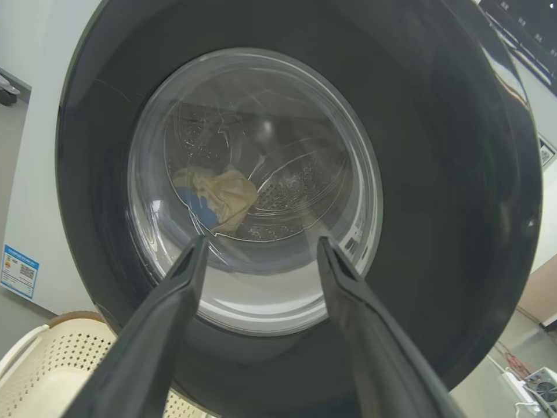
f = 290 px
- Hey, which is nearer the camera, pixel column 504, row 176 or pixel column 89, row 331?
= pixel column 504, row 176
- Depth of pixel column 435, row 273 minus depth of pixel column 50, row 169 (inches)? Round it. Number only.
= -6
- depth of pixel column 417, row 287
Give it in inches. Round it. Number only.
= 9
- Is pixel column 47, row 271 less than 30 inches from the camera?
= yes
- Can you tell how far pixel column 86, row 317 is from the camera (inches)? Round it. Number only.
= 17
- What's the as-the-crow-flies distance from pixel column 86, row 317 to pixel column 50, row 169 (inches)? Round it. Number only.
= 9
